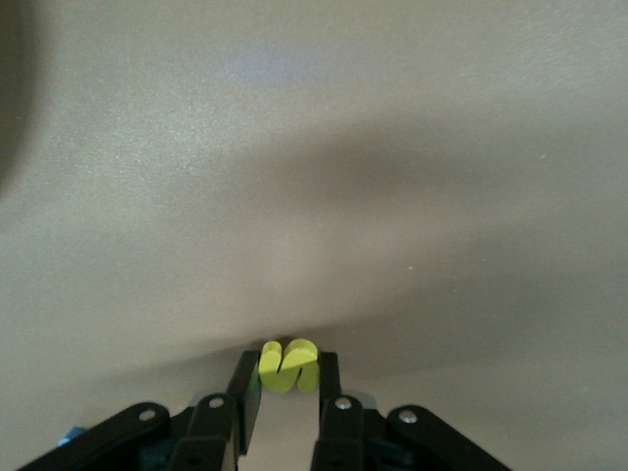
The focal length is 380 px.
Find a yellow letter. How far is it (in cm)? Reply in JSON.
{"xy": [280, 375], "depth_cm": 14.5}
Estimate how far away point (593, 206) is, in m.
0.154
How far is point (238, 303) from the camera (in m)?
0.160
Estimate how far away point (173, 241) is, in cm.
15.4
